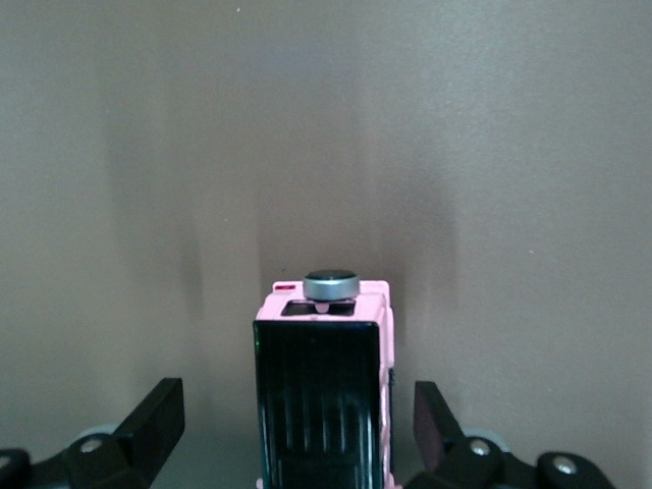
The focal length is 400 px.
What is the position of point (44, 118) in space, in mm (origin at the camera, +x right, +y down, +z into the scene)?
(-126, -56, 173)

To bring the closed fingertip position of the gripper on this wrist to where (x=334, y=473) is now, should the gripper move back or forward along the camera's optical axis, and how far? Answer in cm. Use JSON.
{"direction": "back", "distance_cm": 3.6}

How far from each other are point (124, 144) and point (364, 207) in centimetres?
10.6

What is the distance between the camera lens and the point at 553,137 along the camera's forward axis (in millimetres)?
149

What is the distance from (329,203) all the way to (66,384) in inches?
6.04

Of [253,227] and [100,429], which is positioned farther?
[100,429]

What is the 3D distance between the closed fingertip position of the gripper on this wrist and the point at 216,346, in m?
0.04

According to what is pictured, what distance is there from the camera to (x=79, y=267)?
0.586 ft

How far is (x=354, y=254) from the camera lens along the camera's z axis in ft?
0.53

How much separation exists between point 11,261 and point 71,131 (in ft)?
0.22

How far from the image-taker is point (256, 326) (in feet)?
0.42

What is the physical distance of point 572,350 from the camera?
0.16 meters

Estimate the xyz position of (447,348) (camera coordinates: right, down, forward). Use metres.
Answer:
(0.049, 0.042, 0.162)

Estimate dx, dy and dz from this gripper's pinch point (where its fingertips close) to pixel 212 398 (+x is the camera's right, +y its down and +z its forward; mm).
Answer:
(-41, 9, 13)

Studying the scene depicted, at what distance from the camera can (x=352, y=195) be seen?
160mm

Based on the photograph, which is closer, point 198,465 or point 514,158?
point 514,158

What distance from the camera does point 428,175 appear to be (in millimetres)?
156

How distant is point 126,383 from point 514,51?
216 millimetres

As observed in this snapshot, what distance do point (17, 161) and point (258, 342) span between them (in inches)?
5.70

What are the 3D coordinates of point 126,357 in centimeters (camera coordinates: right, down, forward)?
(-9.3, 5.1, 18.0)

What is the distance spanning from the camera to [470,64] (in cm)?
15.0

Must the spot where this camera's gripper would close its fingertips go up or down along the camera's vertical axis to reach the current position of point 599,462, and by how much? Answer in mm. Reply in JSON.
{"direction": "down", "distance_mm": 29}

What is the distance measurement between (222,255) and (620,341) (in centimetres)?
16.5

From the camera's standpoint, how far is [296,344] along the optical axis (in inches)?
4.93

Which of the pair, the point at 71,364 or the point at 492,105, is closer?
the point at 492,105
